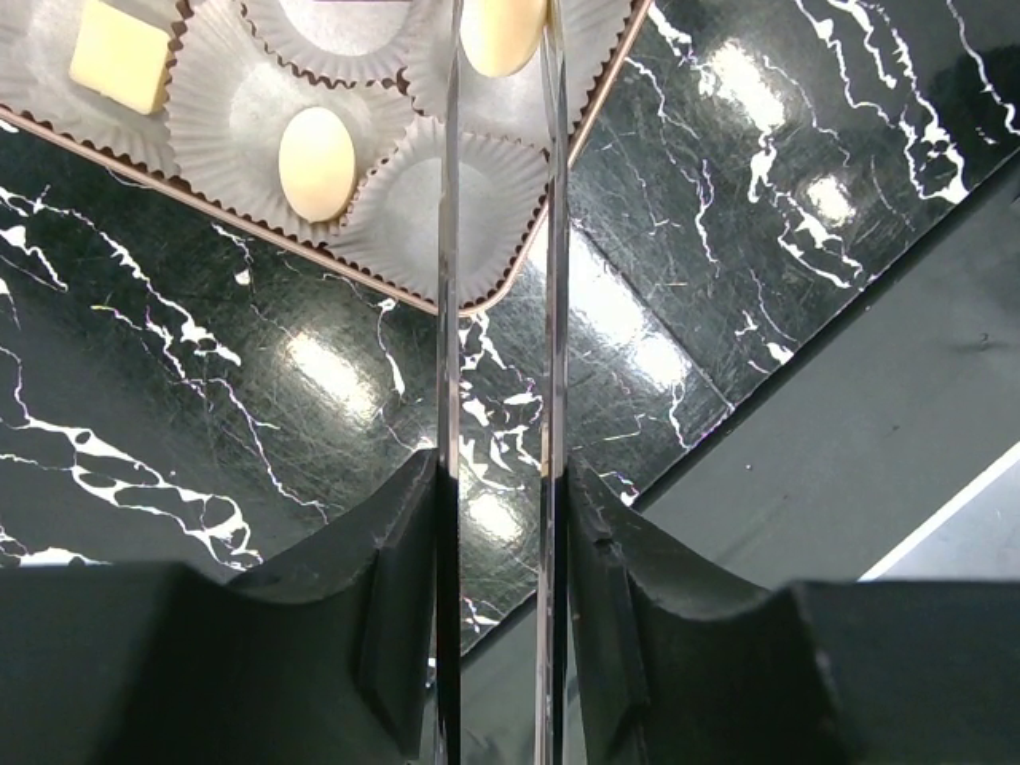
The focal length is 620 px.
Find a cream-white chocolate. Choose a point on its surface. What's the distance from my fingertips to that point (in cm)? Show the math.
Where the fingertips would meet: at (504, 469), depth ≈ 14.9 cm
Cream-white chocolate: at (506, 24), depth ≈ 14.9 cm
Forward = object depth − fingertip depth = 14.9 − 14.9 = 0.0 cm
Right of the fingertips ≈ 0.0 cm
Down from the fingertips ≈ -10.7 cm
Distance = √(forward² + right² + down²) = √(0.0² + 0.0² + (-10.7)²) = 10.7 cm
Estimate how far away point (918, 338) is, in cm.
29.4
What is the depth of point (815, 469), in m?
0.307
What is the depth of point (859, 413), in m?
0.301
